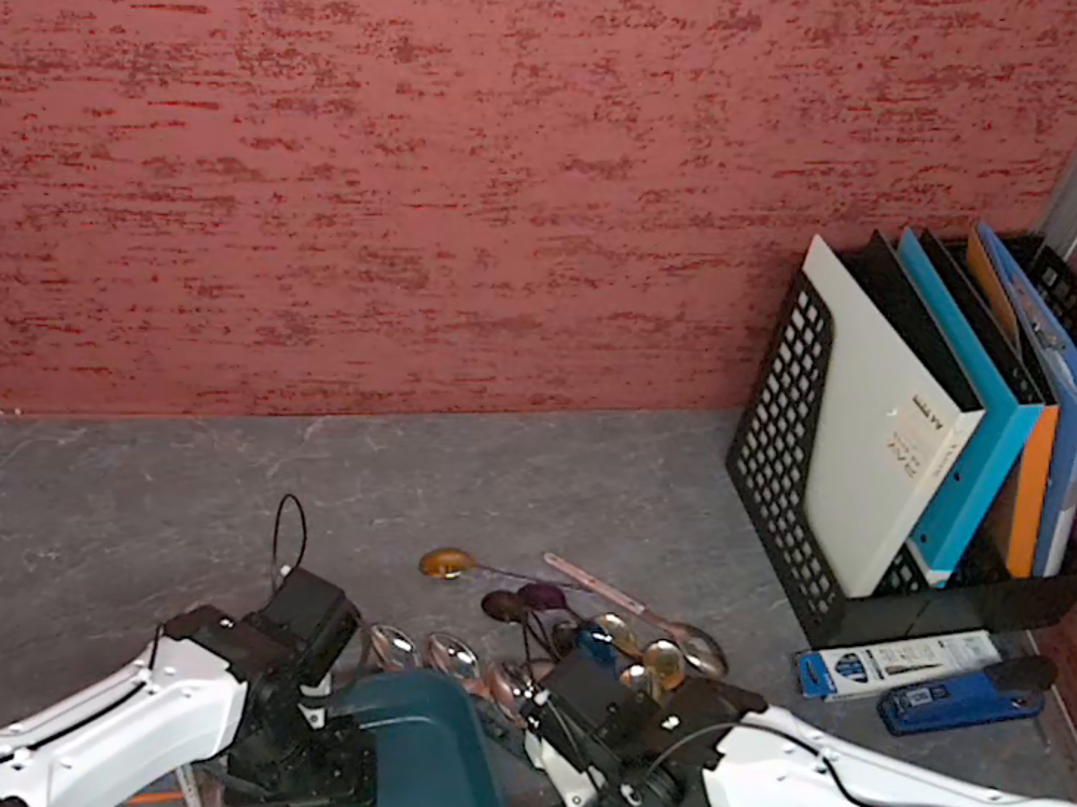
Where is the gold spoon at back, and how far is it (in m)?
(453, 562), 1.113 m
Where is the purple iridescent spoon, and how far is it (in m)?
(534, 596), 1.077 m
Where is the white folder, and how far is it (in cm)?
(887, 424), 87.2 cm
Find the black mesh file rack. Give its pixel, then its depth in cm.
(784, 461), 106.7 cm
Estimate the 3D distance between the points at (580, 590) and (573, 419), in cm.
24.6
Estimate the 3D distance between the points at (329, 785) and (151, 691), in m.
0.241
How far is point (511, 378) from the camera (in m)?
1.225
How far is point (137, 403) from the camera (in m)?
1.252
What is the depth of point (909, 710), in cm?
96.9
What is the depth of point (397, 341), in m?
1.179
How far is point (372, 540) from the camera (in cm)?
113.2
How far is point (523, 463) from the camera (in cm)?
120.0
